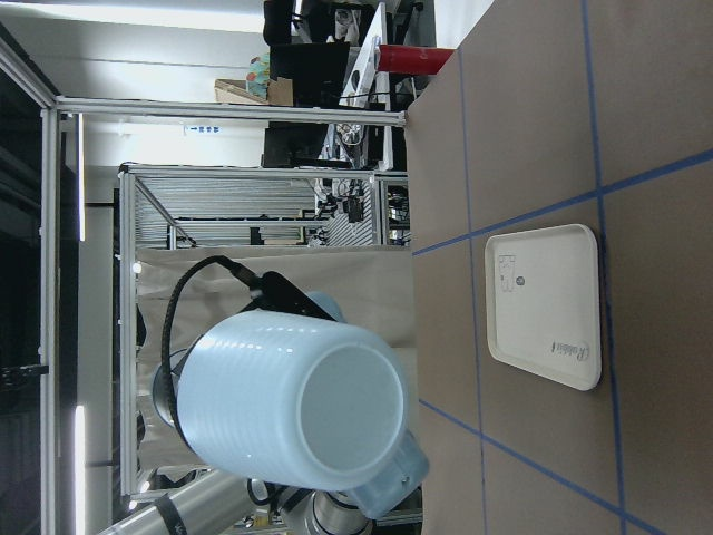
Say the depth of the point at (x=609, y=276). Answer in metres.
It's about 0.707 metres away.
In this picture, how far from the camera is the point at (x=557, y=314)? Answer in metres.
The point at (x=557, y=314) sits about 0.823 metres away.
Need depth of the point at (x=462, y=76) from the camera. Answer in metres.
Approximately 1.182 metres.
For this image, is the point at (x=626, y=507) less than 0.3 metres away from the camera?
No.
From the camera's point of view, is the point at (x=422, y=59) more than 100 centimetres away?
Yes.
